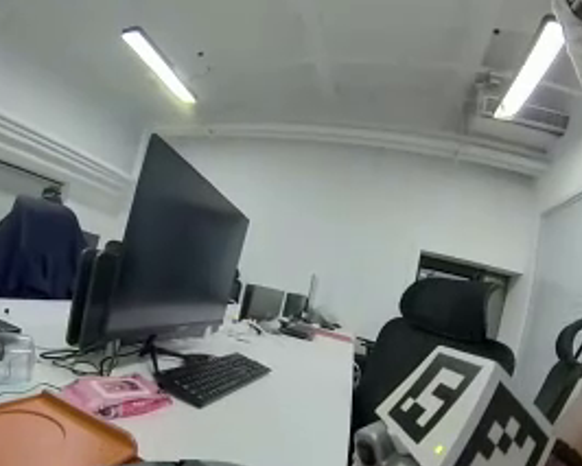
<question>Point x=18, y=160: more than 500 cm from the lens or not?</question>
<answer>no</answer>
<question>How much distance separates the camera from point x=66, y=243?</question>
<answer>Maybe 126 cm.</answer>
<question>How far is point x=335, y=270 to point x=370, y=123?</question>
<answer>I'd say 167 cm.</answer>
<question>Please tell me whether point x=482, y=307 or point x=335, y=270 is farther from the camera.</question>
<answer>It's point x=335, y=270.</answer>
